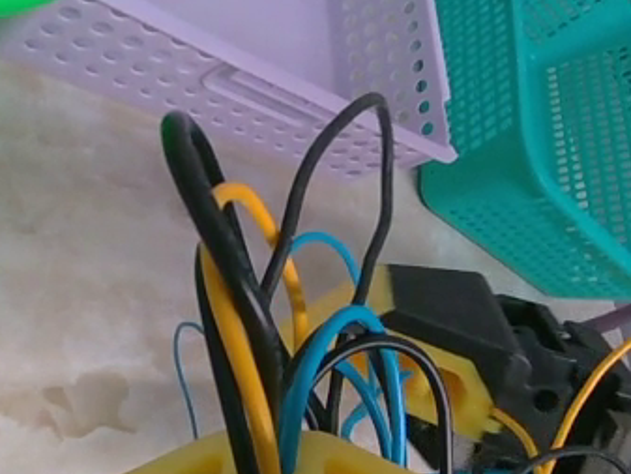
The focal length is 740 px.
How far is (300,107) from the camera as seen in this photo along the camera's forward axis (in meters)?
0.347

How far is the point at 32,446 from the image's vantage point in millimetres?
278

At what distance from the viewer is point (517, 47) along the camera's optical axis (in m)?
0.488

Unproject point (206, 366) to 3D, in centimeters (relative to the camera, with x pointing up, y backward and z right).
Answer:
(-6.1, -35.2, -5.2)

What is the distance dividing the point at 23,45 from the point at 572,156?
0.547 meters

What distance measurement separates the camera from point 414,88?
1.468 ft

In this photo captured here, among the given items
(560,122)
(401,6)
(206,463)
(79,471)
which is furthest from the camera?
(560,122)

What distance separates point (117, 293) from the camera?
327 mm

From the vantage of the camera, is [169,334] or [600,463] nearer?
[600,463]

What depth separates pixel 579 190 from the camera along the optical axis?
0.689m

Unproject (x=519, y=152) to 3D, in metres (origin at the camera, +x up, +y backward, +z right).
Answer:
(0.052, -0.458, 0.125)

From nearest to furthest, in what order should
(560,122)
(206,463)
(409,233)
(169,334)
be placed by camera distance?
(206,463)
(169,334)
(409,233)
(560,122)

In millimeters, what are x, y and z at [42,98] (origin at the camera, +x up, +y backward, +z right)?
(63, -326, -125)

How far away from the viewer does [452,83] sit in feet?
1.796

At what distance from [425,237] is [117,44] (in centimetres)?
29.1

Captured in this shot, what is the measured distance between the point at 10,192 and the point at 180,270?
3.59 inches

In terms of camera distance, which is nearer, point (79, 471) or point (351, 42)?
point (79, 471)

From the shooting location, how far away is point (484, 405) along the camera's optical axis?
0.195 meters

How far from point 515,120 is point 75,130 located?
274 mm

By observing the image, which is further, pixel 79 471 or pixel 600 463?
pixel 79 471

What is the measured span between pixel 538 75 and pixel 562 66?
0.025 meters

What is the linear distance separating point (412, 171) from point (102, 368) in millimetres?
303

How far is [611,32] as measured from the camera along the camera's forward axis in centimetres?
74.7
